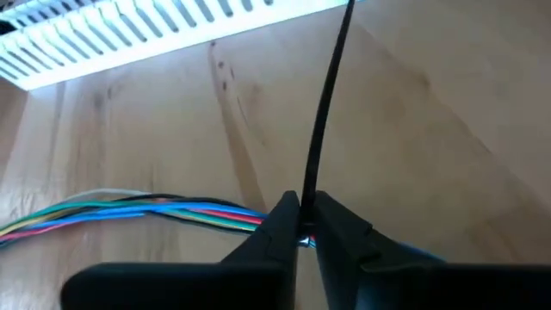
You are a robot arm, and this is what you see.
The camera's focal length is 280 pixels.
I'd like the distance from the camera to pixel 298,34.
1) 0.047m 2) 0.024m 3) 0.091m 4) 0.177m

4)

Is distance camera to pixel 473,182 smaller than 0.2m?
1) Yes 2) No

1)

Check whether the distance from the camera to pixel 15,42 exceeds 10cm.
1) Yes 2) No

1)

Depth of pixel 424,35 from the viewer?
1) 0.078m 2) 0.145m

2)

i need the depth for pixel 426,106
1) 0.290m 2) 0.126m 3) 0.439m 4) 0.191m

2)

